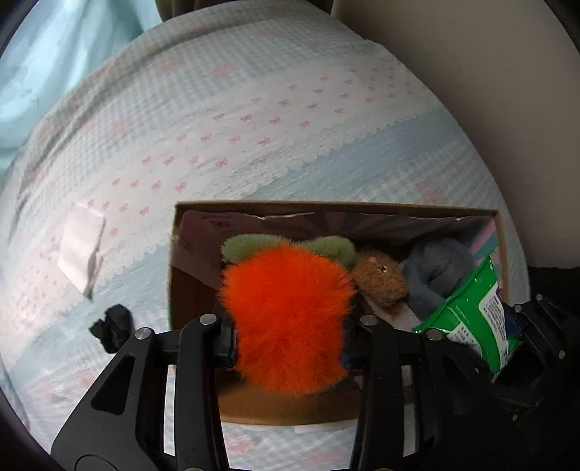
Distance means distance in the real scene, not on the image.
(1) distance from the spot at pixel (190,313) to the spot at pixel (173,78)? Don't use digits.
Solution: Thirty-nine centimetres.
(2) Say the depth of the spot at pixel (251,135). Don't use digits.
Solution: Twenty-eight centimetres.
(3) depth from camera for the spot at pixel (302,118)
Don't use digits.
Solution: Thirty centimetres.
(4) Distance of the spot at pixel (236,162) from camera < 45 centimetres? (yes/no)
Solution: Yes.
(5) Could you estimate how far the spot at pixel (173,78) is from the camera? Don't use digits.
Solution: Thirty centimetres.
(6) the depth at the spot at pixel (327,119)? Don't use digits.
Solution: Thirty centimetres.
